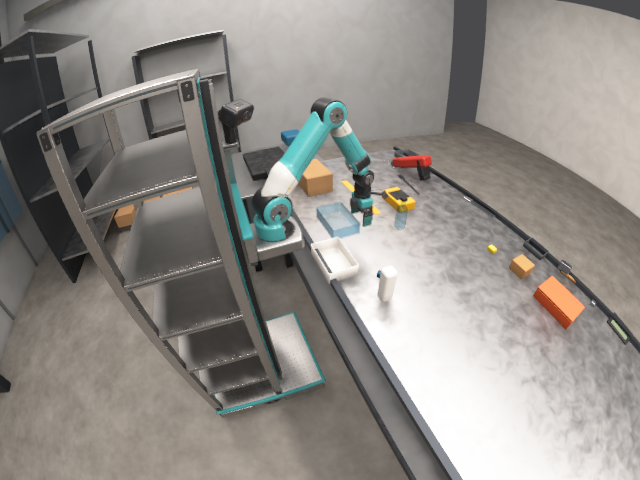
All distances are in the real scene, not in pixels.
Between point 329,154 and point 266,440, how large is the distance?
3999 millimetres

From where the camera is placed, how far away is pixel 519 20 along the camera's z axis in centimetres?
393.1

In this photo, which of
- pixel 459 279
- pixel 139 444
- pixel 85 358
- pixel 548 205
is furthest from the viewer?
pixel 548 205

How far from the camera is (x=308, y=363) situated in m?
1.571

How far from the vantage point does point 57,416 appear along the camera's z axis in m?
1.165

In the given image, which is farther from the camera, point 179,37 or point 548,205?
point 548,205

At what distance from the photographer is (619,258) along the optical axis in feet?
7.231

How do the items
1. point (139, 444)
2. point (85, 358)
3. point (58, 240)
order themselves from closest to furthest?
point (139, 444) < point (85, 358) < point (58, 240)

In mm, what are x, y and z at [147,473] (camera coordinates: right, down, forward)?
(-1009, 1365, 1046)

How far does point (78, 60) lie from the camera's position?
2.310m

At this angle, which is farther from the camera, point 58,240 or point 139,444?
point 58,240

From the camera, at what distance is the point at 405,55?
4.110 m

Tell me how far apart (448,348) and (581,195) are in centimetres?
500.0

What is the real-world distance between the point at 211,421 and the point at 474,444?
4.729 feet

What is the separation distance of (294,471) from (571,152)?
6.930m

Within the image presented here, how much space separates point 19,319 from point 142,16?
398.1 cm

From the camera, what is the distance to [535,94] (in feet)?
14.753

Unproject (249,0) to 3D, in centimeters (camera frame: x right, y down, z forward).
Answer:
(-96.1, -326.5, 283.7)

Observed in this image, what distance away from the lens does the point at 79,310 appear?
198.0 cm

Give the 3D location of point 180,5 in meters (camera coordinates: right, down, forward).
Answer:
(-1.837, -3.089, 2.530)

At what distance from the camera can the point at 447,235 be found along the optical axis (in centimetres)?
132.0

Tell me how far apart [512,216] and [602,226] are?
183.6 cm
